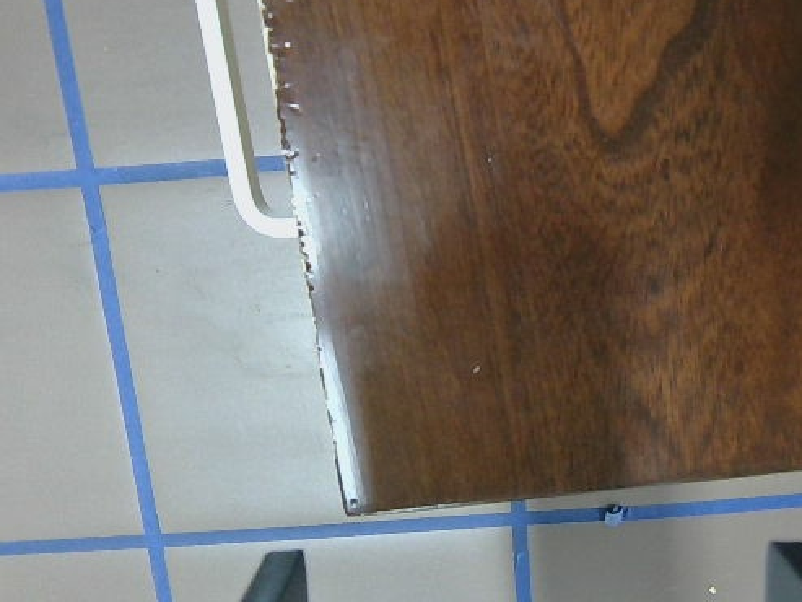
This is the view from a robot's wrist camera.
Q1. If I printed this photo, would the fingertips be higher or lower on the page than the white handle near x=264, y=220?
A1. In the photo, the fingertips appear lower than the white handle near x=264, y=220.

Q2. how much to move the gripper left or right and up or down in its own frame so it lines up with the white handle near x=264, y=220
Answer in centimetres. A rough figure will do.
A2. The gripper should go 9 centimetres left and 7 centimetres up.

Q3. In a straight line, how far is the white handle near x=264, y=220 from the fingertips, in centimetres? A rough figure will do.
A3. 18 centimetres in a straight line.

